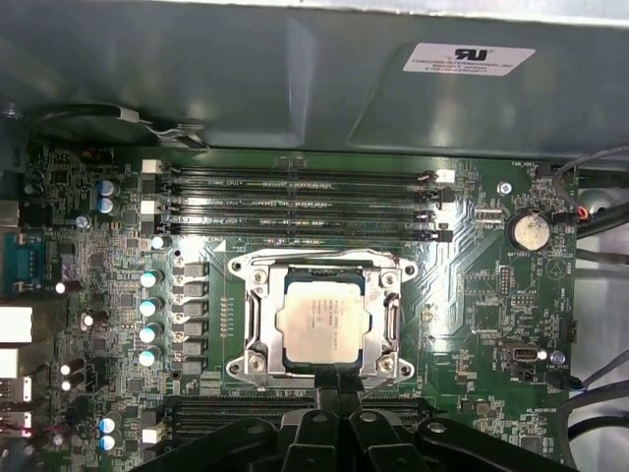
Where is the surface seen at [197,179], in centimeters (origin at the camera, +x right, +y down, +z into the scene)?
(-6.4, -3.3, 21.0)

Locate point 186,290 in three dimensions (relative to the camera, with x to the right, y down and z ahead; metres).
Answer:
(-0.068, 0.026, 0.207)

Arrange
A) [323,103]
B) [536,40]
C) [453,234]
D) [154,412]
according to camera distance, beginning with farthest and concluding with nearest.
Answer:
[453,234]
[154,412]
[323,103]
[536,40]

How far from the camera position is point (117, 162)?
21.1cm

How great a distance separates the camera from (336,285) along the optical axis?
20.9 centimetres

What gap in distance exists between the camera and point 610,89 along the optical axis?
12.2cm

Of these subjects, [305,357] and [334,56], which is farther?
[305,357]

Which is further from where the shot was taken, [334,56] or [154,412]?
[154,412]

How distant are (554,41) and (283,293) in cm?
15.8

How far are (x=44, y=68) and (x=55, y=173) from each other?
0.104 meters

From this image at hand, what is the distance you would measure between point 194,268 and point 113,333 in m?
0.059

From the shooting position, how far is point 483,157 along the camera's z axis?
220 millimetres

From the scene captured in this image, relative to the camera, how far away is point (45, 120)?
149mm

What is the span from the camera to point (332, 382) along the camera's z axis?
0.152 metres

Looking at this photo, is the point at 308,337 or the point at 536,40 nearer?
the point at 536,40

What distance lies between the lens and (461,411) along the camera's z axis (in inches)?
8.76

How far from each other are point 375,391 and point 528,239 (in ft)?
0.396

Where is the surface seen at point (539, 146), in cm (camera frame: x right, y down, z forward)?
(11.5, -4.8, 19.7)

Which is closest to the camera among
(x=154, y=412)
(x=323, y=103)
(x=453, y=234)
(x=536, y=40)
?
(x=536, y=40)

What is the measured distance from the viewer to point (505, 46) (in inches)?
3.77

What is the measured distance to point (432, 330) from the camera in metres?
0.220

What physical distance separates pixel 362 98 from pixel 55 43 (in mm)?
94

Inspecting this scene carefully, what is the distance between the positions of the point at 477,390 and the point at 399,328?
2.39 inches
